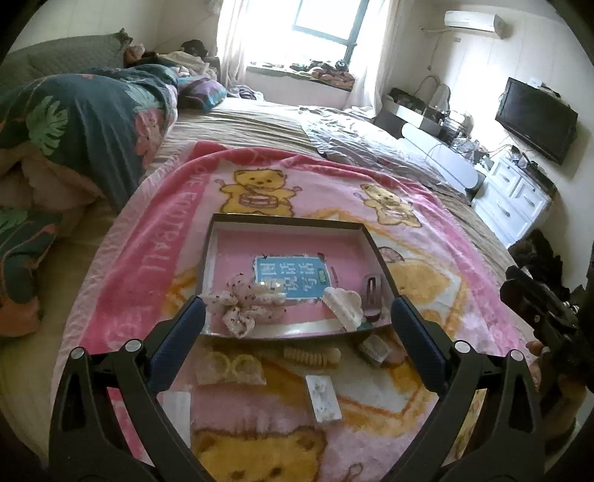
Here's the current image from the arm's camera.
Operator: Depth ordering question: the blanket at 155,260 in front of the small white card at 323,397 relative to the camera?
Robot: nope
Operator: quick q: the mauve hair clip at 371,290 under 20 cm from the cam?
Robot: nope
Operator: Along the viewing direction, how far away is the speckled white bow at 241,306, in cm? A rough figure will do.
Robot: 28
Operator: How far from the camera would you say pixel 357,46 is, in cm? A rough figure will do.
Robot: 228
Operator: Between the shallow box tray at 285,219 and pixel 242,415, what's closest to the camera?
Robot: pixel 242,415
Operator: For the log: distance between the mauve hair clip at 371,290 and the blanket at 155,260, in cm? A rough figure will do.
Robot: 36
